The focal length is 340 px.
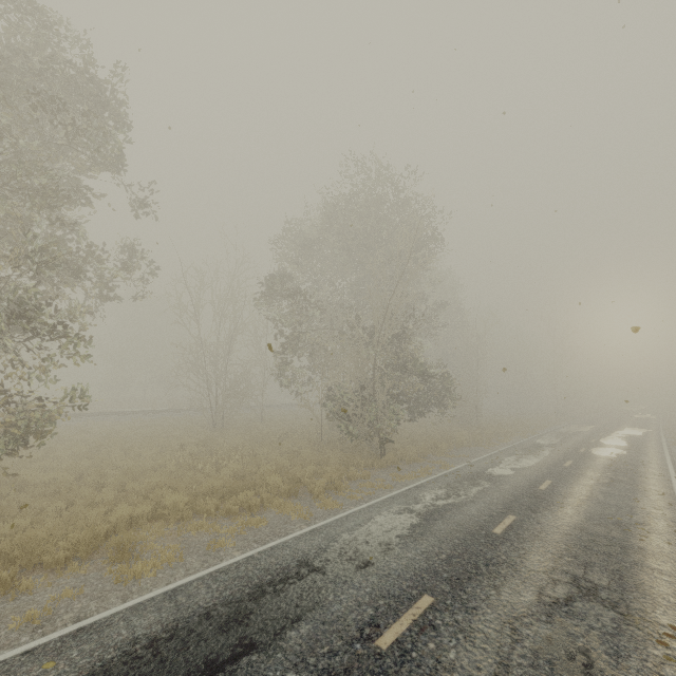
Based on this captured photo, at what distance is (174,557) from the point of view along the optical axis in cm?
735

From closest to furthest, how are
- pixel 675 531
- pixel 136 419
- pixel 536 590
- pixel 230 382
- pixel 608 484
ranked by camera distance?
pixel 536 590 < pixel 675 531 < pixel 608 484 < pixel 230 382 < pixel 136 419

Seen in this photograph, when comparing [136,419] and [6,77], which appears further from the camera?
[136,419]

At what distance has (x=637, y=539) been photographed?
8.32 metres

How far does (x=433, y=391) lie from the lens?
69.9ft

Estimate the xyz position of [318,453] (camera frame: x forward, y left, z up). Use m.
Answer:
(16.72, 0.97, -5.72)

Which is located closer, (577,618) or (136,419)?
(577,618)

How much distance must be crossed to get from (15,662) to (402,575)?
576 cm

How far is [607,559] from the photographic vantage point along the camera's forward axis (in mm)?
7258

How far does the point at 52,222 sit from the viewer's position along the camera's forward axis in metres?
9.29

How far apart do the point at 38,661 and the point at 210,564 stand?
297 centimetres

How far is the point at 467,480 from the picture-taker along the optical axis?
13.1 meters

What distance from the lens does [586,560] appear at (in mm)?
7164

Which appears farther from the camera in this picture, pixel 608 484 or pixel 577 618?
pixel 608 484

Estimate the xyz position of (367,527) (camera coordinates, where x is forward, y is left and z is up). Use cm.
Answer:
(857, -74, -481)

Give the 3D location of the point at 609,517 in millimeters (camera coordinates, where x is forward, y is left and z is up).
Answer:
(9648, -7764, -5111)

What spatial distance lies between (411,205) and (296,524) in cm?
1692

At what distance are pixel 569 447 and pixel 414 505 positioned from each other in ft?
52.0

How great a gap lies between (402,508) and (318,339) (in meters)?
10.7

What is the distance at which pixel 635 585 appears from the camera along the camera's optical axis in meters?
6.34

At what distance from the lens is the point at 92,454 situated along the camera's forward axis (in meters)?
15.3

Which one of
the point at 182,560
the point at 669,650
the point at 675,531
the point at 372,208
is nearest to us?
the point at 669,650
